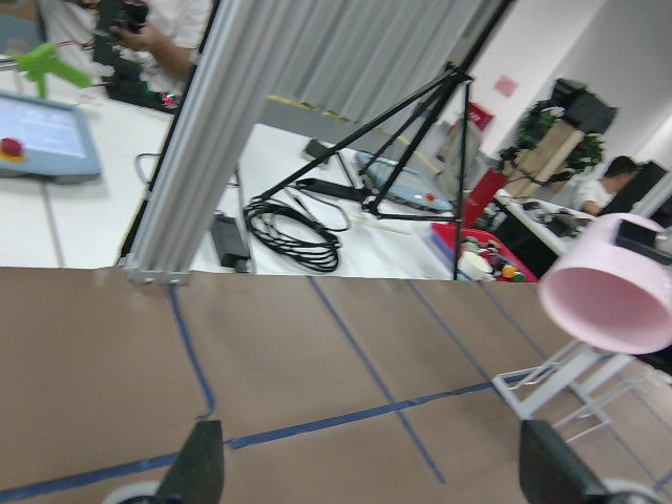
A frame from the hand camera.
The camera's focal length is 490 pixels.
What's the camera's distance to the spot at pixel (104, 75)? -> 1.064 meters from the camera.
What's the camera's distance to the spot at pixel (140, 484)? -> 0.399 meters from the camera.
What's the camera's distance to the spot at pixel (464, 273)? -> 1.154 meters from the camera.
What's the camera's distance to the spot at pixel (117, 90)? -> 1.039 meters from the camera.
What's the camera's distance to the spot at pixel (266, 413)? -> 0.518 meters from the camera.
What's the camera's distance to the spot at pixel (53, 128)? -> 0.784 meters from the camera.
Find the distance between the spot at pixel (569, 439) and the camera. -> Roughly 0.780 meters from the viewpoint.
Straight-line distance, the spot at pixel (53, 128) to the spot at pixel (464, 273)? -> Straight line: 0.880 meters.
